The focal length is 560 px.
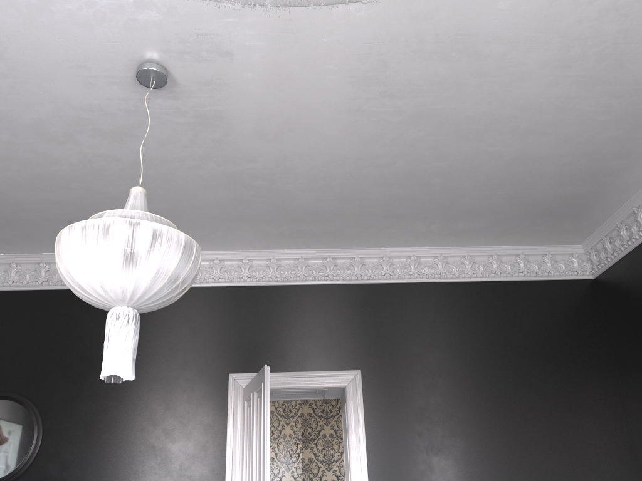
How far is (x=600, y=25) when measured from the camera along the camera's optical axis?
348cm

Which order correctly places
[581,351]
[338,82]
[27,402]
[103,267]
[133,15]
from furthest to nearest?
[581,351], [27,402], [338,82], [133,15], [103,267]

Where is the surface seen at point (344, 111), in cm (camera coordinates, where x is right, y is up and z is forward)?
(18, 105, 415)

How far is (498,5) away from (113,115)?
274 centimetres

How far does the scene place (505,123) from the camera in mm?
4348

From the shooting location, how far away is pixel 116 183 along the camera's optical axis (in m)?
4.94

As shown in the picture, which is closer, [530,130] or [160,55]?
[160,55]

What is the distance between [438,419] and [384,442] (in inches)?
24.1

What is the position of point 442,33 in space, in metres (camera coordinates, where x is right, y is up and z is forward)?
(0.76, 1.37, 3.49)

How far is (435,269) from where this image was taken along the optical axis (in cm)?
639

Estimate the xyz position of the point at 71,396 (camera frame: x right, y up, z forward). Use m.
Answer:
(-2.56, -1.49, 5.69)

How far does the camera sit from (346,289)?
20.7 ft

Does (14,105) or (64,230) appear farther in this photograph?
(14,105)

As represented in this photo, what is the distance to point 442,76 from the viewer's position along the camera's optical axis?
385 centimetres

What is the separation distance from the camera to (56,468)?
540cm

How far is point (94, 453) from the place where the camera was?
5475mm

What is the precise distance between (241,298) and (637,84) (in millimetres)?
4228

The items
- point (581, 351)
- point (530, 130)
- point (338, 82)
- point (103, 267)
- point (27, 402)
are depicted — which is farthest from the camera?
point (581, 351)

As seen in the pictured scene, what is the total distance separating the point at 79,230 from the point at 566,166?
408 cm

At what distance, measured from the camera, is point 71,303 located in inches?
240

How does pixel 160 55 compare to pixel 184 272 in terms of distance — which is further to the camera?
pixel 160 55

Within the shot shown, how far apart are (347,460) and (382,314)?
1.64 m

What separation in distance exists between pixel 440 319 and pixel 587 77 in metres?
3.07
